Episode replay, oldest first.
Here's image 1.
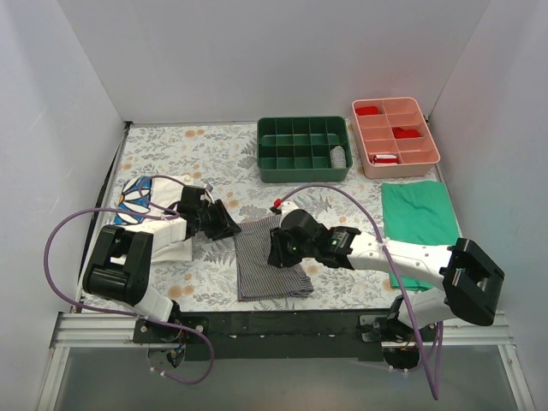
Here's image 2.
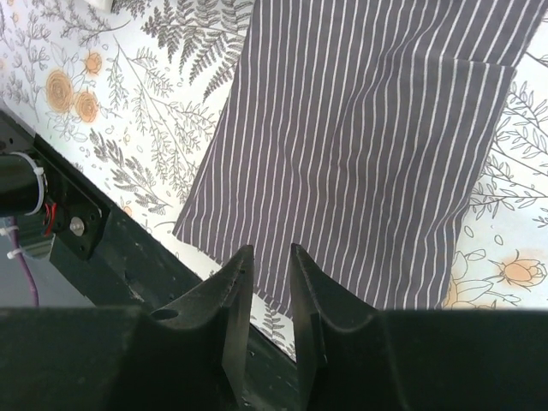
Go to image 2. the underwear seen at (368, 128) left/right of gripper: right
